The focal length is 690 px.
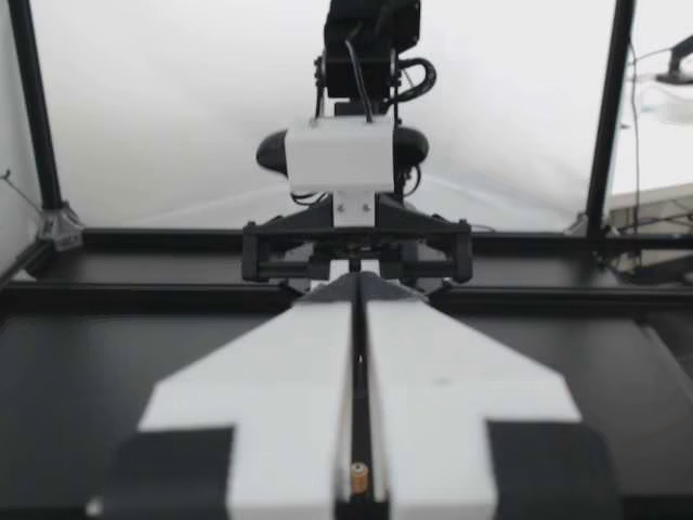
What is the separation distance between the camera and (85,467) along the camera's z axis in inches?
21.61

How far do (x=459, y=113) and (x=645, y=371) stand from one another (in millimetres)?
420

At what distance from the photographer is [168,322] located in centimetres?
74.5

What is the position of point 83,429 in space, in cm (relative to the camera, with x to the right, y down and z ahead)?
(-24.3, 14.8, 59.0)

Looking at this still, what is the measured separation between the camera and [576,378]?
0.651m

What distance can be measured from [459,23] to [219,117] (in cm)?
33.3

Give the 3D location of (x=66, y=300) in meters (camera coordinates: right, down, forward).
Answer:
(-0.343, 0.051, 0.787)

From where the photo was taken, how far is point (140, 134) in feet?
3.019

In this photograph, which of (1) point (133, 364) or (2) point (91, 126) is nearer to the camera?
(1) point (133, 364)

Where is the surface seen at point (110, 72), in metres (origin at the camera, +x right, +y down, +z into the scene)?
(-0.329, -0.236, 0.884)

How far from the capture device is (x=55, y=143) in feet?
3.019

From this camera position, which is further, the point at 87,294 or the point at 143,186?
the point at 143,186

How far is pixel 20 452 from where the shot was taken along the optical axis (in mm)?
565

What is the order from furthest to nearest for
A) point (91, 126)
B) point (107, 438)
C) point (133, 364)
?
point (91, 126) > point (133, 364) > point (107, 438)

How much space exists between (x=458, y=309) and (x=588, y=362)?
0.503 feet

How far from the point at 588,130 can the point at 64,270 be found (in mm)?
701

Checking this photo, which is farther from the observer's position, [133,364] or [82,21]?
[82,21]

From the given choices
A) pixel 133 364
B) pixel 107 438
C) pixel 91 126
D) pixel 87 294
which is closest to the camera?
pixel 107 438

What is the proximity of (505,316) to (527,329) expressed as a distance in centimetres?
3.3

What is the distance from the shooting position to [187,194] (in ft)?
3.139

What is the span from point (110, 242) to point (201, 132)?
19.0 centimetres

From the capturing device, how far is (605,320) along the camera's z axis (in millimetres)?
744

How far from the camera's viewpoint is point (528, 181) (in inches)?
37.61
